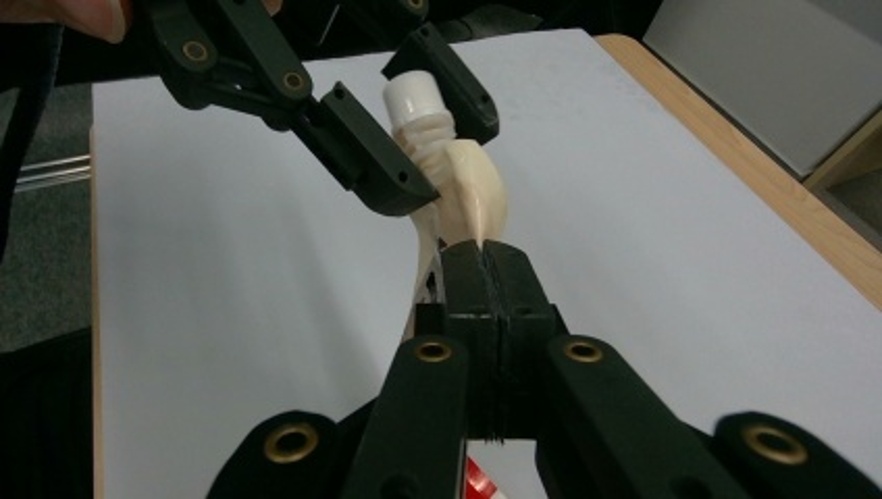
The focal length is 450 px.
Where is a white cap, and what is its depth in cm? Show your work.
Pixel: (412, 94)
Endpoints: (388, 105), (440, 92)
Apparent size = √((440 − 388)² + (105 − 92)²) = 54 px
Real size ≈ 1.5 cm
Distance = focal length × real size ÷ apparent size = 450 × 1.5 ÷ 54 = 12.5 cm
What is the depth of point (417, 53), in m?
0.14
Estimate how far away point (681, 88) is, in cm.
50.9
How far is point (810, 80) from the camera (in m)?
1.18
